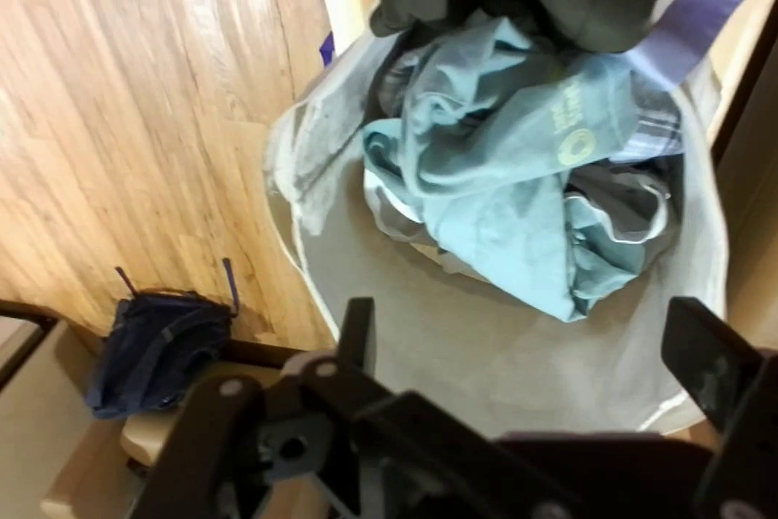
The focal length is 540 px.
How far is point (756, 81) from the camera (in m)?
0.929
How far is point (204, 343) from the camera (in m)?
1.825
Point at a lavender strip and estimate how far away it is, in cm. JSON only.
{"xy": [681, 43], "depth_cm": 27.0}
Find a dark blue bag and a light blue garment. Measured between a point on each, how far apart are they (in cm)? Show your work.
Dark blue bag: at (160, 351), depth ≈ 176.9 cm
Light blue garment: at (493, 212), depth ≈ 40.0 cm
Gap in the image plane ≈ 97.4 cm
Depth gap = 176.9 - 40.0 = 136.9 cm
Total distance = sqrt(gap in the image plane^2 + depth gap^2) = sqrt(97.4^2 + 136.9^2) = 168.0 cm
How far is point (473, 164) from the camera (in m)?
0.314
